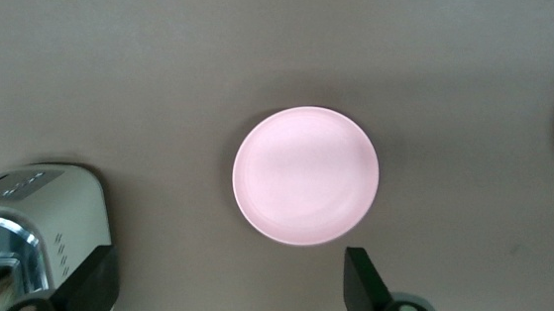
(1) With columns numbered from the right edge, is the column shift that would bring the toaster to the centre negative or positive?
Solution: Negative.
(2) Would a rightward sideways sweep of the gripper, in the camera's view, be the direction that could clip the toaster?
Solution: No.
